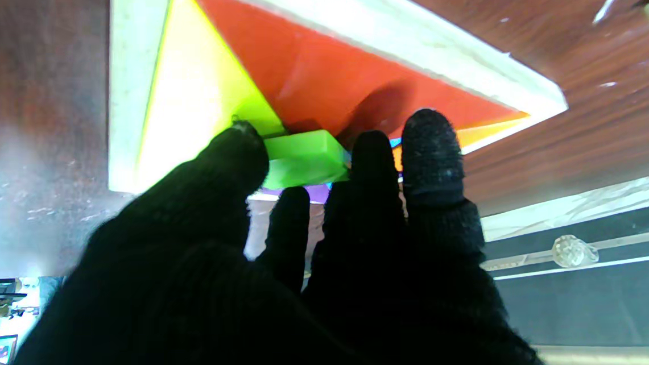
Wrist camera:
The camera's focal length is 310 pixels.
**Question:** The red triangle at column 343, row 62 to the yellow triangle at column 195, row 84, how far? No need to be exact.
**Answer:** Around 44 mm, point to point.

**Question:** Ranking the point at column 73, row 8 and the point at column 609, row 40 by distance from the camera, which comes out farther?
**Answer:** the point at column 609, row 40

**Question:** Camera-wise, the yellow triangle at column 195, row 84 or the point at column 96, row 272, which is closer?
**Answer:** The point at column 96, row 272, it seems.

